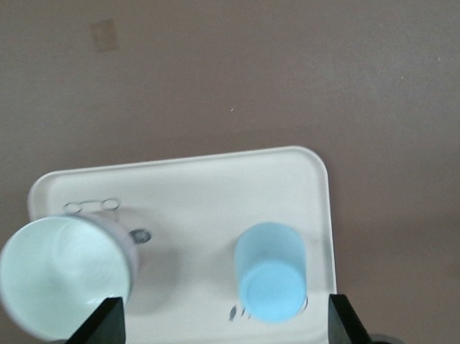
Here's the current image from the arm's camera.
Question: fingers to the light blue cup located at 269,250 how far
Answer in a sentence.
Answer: From the fingertips, the distance to the light blue cup located at 269,250 comes to 136mm.

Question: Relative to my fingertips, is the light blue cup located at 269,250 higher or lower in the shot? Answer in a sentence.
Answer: The light blue cup located at 269,250 is higher in the shot.

